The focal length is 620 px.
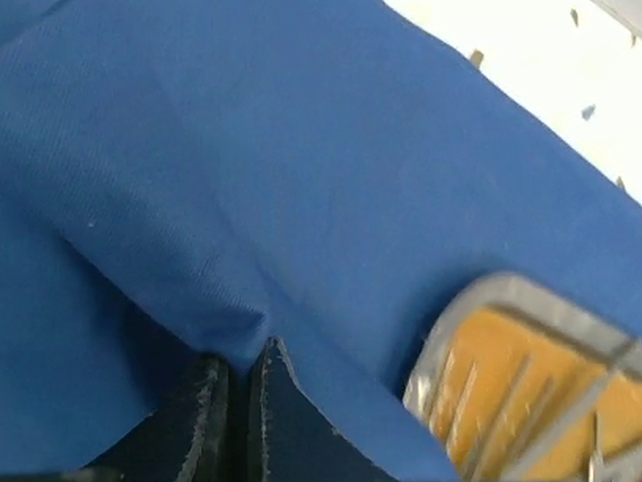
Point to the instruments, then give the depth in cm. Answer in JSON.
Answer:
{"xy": [589, 443], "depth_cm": 30.1}

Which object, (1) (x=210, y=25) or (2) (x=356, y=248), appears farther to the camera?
(2) (x=356, y=248)

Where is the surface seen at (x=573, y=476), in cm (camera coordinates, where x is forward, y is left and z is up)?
(29.8, -12.0, -11.2)

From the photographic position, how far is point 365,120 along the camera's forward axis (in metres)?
0.22

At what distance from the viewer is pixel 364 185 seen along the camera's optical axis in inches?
8.58

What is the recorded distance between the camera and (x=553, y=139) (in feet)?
0.87

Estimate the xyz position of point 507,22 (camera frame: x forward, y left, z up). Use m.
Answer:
(0.249, -0.074, 0.087)

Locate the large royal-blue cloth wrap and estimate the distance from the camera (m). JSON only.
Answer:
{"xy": [85, 96], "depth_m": 0.144}

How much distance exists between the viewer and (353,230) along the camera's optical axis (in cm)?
21.7

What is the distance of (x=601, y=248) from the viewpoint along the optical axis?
0.29 meters

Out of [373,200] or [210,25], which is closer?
[210,25]

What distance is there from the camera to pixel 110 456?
0.08 metres

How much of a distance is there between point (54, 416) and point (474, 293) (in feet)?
0.51

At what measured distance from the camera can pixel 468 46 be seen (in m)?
0.24

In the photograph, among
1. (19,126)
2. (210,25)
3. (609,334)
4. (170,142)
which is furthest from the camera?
(609,334)

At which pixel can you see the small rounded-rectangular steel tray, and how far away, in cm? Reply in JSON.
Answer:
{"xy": [510, 292], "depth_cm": 25.0}

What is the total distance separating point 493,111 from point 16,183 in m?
0.18

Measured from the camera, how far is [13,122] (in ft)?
0.43

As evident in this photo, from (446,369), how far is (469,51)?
12.5 centimetres

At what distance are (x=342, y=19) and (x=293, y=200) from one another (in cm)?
6.3
